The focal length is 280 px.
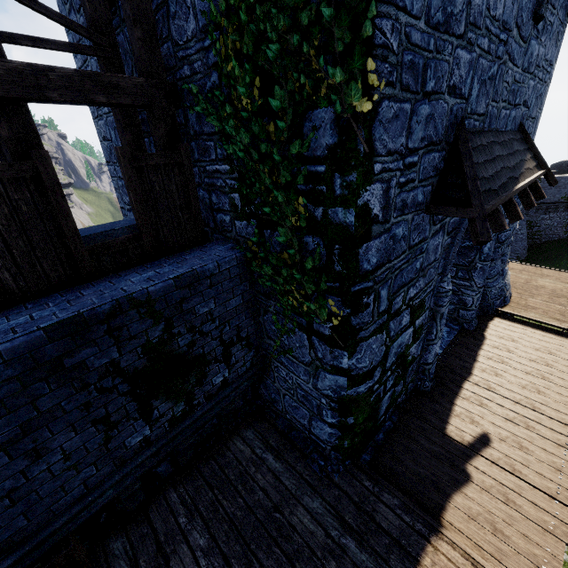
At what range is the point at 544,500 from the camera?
4.80m

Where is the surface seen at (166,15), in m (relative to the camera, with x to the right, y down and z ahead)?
(-1.83, -4.18, 4.42)

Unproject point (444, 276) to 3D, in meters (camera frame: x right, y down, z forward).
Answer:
(3.38, -0.16, 5.99)

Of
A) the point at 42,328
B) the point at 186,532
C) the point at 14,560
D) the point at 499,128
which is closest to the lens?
the point at 42,328

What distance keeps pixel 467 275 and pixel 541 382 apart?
10.5 ft

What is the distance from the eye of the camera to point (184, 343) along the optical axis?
441cm

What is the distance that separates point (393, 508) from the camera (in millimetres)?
4727

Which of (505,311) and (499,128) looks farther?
(505,311)

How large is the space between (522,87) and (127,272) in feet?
29.3

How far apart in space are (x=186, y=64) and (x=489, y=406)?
29.7 feet

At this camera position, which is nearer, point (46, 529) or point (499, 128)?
point (46, 529)

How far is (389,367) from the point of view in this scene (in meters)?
5.34

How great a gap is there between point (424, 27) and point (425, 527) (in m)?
6.80

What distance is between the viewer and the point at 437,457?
554cm

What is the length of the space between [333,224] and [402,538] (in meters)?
4.89

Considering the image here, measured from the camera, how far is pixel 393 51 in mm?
2818

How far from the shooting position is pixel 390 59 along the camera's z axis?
2814 millimetres

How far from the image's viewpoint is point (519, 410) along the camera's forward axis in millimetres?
6355

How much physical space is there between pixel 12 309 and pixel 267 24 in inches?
172

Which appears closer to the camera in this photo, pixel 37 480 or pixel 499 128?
pixel 37 480

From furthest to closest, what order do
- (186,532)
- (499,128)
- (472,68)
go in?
(499,128)
(186,532)
(472,68)

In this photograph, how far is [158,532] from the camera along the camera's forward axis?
15.2 ft

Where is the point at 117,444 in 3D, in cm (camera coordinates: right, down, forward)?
(-233, 225, 398)
